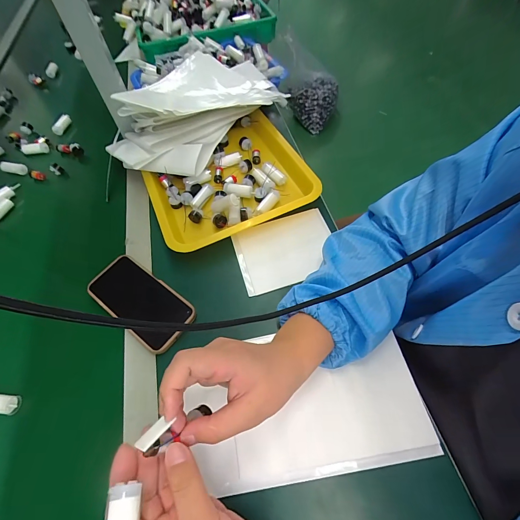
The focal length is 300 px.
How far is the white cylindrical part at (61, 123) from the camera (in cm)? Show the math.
Edges: (69, 116), (54, 134)
Physical span across the view ≈ 5.4 cm
Span in the image = √((69 − 54)² + (134 − 116)²) = 23 px
Distance = focal length × physical span / span in the image = 300 × 5.4 / 23 = 70.4 cm
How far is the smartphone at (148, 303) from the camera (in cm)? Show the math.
Edges: (104, 269), (179, 336)
Physical span across the view ≈ 14.0 cm
Span in the image = √((179 − 104)² + (336 − 269)²) = 101 px
Distance = focal length × physical span / span in the image = 300 × 14.0 / 101 = 41.6 cm
